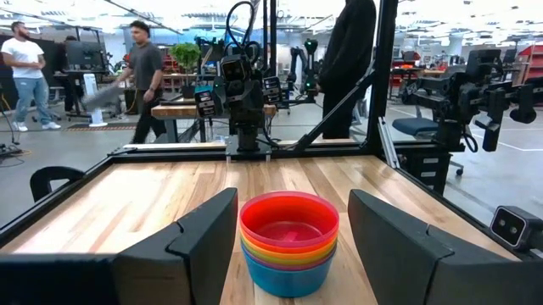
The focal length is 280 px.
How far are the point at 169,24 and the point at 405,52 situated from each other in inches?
157.17

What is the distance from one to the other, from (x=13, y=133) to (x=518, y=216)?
5.909 metres

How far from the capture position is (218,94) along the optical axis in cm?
58.0

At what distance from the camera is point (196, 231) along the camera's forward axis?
70 mm

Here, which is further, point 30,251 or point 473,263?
point 30,251

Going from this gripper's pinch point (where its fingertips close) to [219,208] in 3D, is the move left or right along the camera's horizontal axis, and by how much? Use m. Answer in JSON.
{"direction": "left", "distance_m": 0.027}

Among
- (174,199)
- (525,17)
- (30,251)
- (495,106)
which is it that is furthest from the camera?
(525,17)

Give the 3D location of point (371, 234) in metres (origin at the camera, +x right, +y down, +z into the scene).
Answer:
(0.031, 0.025, 0.087)

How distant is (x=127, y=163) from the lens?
736 millimetres

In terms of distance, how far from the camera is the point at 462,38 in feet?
14.589

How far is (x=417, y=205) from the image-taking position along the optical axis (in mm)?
512

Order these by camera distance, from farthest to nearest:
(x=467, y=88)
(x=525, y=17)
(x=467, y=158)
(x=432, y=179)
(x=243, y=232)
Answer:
(x=525, y=17) → (x=467, y=158) → (x=432, y=179) → (x=467, y=88) → (x=243, y=232)

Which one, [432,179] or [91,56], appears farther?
[91,56]

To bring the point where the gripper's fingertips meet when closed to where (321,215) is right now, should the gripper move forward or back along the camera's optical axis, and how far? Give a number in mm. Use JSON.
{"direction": "forward", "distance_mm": 254}

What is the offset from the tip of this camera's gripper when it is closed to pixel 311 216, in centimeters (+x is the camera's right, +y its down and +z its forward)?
(4.2, 6.5, 26.8)

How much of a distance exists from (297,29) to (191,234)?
4.721 m

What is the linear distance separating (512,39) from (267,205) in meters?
5.892

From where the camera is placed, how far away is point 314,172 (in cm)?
67.7

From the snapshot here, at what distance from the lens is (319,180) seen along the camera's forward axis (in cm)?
62.6

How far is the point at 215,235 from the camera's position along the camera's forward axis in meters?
0.077

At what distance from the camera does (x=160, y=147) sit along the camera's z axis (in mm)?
832

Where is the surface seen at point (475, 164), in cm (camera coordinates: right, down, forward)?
(231.9, 11.2, 312.2)

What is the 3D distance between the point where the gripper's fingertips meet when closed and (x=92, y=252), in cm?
40.6

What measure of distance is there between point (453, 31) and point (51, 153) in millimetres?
6299

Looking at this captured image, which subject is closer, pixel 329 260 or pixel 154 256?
pixel 154 256

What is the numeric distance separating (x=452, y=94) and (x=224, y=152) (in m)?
0.674

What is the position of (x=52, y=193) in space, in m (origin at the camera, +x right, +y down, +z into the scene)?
(-0.439, 0.077, 0.539)
